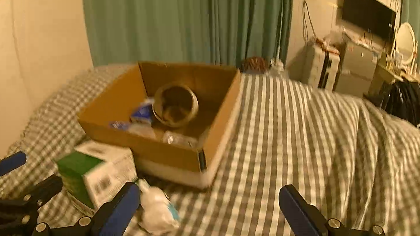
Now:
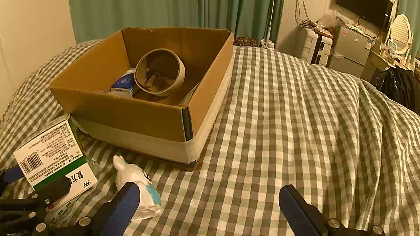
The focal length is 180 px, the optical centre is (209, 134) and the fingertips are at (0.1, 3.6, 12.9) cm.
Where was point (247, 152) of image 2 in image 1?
[252, 177]
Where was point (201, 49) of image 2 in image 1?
[212, 85]
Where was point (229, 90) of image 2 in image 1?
[238, 120]
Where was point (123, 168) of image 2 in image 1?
[148, 190]
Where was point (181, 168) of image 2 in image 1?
[196, 191]
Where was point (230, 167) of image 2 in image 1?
[237, 190]
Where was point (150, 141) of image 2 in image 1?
[169, 169]
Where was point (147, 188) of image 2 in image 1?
[167, 207]
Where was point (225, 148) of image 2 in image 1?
[232, 174]
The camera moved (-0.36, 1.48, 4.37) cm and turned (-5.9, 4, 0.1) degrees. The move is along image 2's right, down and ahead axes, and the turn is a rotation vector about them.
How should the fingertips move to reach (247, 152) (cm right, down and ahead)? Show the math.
Match in image 1: (252, 177)
Lens distortion: small
With the camera's turn undone = (252, 177) rotated by (5.9, -4, -0.1) degrees = (238, 157)
Disparity in x = 238 - 247 = -9 px, too small to triangulate
Depth ≈ 23.6 cm
Right of the camera = (x - centre x) * depth / focal length = (247 - 209) * 23.6 / 180 = 5.0 cm
Down from the camera = (y - centre y) * depth / focal length = (152 - 134) * 23.6 / 180 = 2.4 cm
Offset = (right, down, depth) - fingertips = (5.0, 2.4, 23.6) - (0.1, 3.6, 12.9) = (4.9, -1.2, 10.7) cm
If I closed now, would that point be between the fingertips? no
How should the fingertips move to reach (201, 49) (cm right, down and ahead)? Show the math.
Match in image 1: (212, 85)
Lens distortion: too large to triangulate
Depth ≈ 27.5 cm
Right of the camera ≈ -1.4 cm
Down from the camera ≈ -14.1 cm
Offset = (right, down, depth) - fingertips = (-1.4, -14.1, 27.5) - (0.1, 3.6, 12.9) = (-1.5, -17.7, 14.6) cm
If I closed now, would that point be between the fingertips? no
